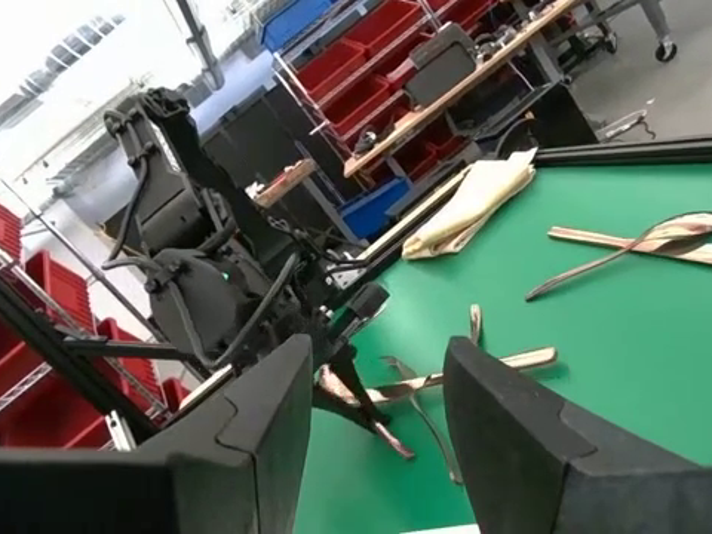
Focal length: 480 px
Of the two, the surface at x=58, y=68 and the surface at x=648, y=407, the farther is the surface at x=58, y=68.
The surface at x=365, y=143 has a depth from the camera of 341.5 centimetres.
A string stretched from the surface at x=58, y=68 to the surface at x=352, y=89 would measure 229.5 centimetres.
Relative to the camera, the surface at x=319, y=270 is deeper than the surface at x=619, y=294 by 39.0 centimetres.
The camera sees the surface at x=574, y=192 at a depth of 56.2 centimetres.
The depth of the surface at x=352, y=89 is 371.3 centimetres.
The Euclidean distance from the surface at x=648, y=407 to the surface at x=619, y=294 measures 11.7 centimetres.
